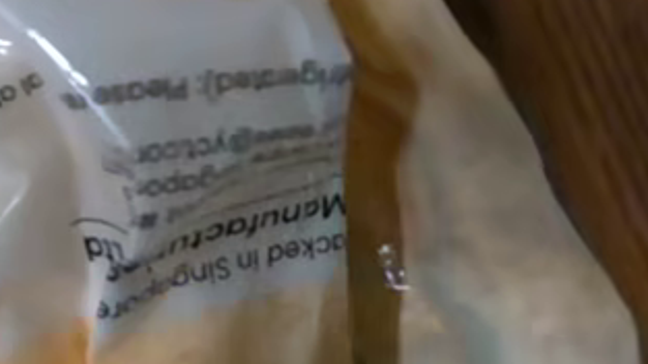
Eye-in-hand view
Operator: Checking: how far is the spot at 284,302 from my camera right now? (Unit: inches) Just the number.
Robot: 2.8
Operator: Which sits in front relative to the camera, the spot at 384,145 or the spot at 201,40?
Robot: spot at 201,40
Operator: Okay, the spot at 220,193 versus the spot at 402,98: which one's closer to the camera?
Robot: spot at 220,193
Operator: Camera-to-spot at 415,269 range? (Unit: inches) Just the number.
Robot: 3.7
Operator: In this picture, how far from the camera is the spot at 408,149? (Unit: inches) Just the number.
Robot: 3.7
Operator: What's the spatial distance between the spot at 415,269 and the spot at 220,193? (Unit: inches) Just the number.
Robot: 1.4
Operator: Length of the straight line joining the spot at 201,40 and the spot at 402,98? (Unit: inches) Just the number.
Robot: 1.3
